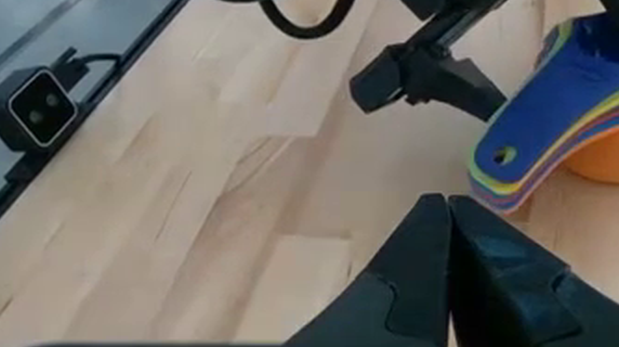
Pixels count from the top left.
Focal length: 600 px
**What's the distance to the surface at (474, 151) from the camera position?**
27.1 cm.

**I'd like to know which is nearer the camera: the surface at (610, 240) or the surface at (103, 0).**
The surface at (610, 240).

**Estimate how far from the lens the surface at (415, 301) is.**
6.7 cm.

